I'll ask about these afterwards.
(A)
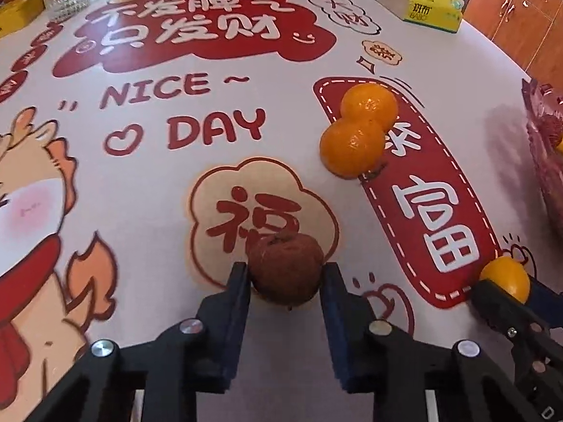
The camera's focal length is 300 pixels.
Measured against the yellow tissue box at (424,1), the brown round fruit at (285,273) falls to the left in the image.
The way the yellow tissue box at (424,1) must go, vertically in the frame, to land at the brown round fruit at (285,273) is down.
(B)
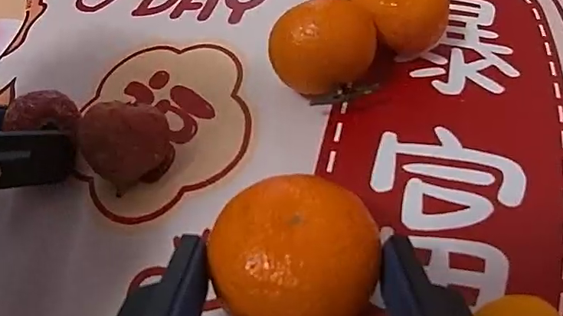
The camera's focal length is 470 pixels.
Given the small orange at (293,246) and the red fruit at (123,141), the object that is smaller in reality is the red fruit.
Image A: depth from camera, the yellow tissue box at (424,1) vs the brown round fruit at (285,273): farther
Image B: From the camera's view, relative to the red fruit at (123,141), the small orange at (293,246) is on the right.
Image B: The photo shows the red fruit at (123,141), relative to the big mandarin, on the left.
